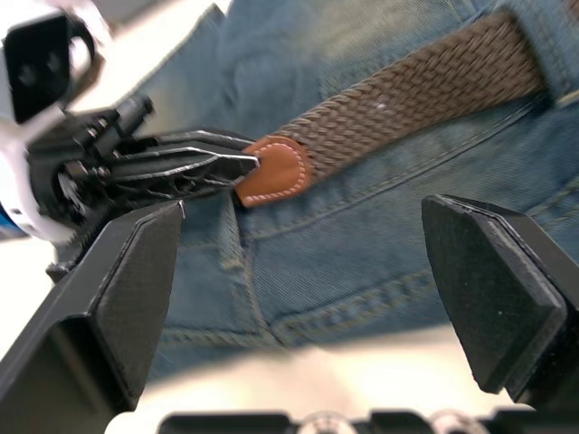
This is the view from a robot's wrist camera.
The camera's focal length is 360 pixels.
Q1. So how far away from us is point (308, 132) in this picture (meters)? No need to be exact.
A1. 0.15

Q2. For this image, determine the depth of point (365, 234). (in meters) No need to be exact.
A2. 0.16

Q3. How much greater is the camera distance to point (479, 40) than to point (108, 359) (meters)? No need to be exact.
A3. 0.07

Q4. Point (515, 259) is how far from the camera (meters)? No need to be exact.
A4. 0.06

